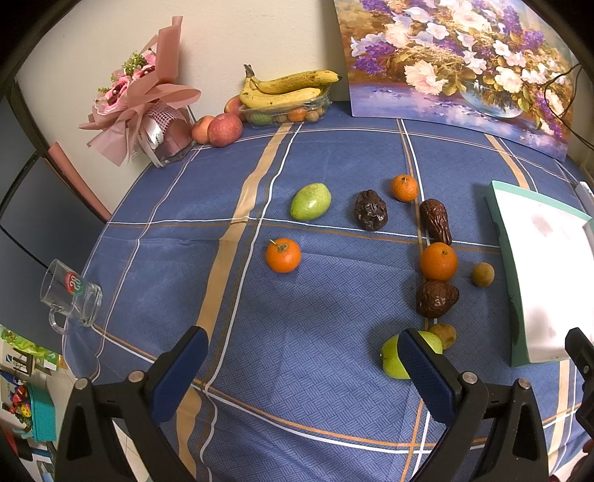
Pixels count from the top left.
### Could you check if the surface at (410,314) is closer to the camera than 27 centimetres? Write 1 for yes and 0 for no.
1

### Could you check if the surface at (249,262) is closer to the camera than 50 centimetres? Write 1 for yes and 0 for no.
1

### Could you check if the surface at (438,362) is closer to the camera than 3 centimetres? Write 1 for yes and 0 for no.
0

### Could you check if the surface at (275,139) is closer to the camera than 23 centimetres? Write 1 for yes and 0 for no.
0

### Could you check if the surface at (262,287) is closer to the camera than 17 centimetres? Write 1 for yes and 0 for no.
0

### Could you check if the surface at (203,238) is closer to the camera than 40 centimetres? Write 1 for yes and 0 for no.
1

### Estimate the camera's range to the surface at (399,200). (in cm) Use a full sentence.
Relative to the camera, the surface at (399,200) sits at a depth of 25.1 centimetres.

